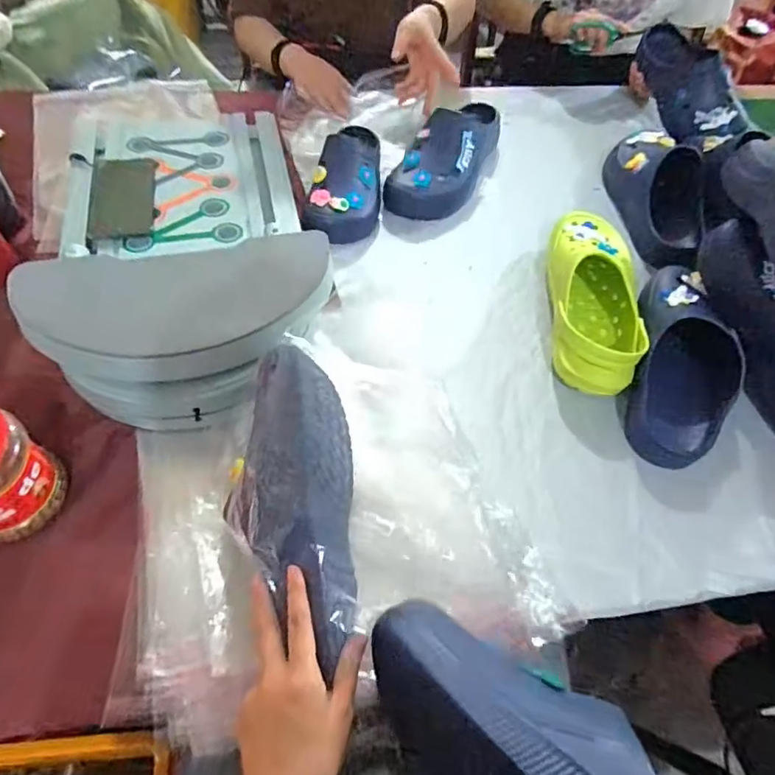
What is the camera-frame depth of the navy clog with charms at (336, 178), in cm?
77.7
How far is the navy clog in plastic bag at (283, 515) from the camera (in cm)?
47.3
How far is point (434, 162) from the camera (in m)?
0.759
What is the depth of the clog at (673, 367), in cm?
61.0
